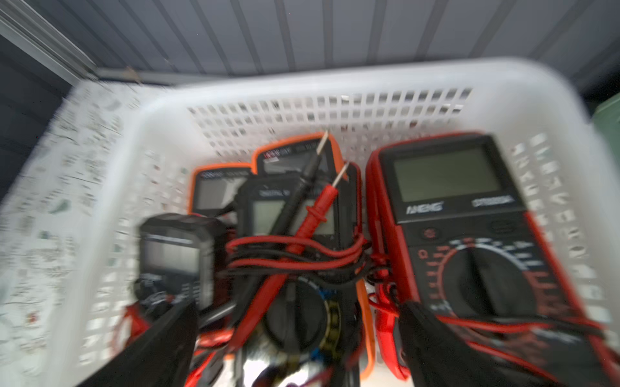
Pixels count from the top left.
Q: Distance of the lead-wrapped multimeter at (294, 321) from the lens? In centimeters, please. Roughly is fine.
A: 14 cm.
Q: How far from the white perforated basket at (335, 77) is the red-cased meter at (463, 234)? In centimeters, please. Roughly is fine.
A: 14 cm.
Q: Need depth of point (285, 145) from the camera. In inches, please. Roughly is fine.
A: 7 in.
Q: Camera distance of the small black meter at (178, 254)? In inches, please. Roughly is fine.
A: 6 in.
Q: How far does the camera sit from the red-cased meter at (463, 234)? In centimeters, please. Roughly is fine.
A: 13 cm.
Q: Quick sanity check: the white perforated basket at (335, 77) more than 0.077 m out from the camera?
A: Yep.
